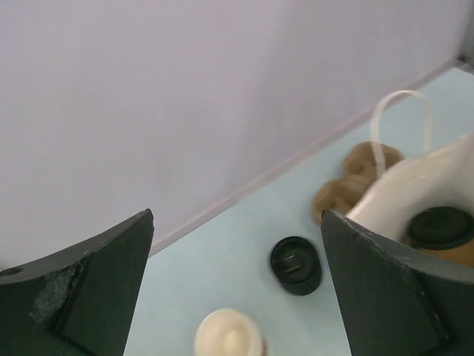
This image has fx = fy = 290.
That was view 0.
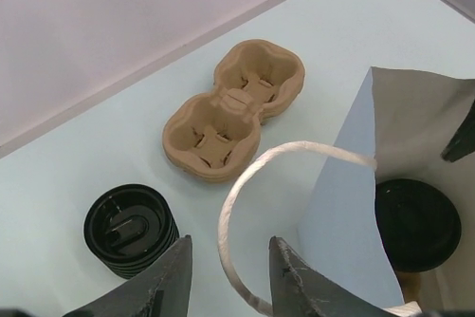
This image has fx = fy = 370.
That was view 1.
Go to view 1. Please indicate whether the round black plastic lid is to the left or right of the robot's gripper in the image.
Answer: right
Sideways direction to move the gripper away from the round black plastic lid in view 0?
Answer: left
